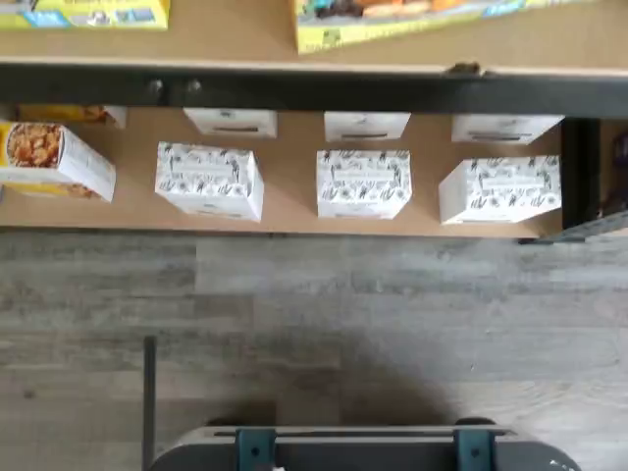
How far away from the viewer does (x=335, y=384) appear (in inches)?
39.22

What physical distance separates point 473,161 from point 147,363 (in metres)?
0.619

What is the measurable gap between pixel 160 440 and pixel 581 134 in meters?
0.866

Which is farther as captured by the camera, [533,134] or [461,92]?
[533,134]

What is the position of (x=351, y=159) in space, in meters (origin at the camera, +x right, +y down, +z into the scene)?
(0.041, -0.120, 0.819)

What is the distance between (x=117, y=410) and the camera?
99.2cm

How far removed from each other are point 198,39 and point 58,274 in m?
0.833

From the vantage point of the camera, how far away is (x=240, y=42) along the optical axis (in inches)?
11.70

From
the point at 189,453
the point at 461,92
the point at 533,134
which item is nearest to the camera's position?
the point at 461,92

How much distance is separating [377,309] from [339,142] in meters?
0.293

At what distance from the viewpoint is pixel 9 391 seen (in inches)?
39.30

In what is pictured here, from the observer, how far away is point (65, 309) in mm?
1010

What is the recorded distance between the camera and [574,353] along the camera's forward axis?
0.998 m

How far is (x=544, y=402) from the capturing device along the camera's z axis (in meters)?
0.988

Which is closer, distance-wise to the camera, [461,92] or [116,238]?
[461,92]

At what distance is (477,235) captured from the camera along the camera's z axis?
0.973m

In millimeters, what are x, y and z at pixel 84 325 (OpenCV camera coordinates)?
(-402, 134, 1007)

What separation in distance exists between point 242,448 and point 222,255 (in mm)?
443

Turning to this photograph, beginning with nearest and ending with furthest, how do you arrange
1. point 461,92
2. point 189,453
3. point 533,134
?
point 461,92 → point 189,453 → point 533,134

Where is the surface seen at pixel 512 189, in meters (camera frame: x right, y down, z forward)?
(0.261, -0.077, 0.814)

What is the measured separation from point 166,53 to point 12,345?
34.58 inches

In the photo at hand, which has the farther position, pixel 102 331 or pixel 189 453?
pixel 102 331

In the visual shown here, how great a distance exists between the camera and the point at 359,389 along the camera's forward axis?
0.995 m
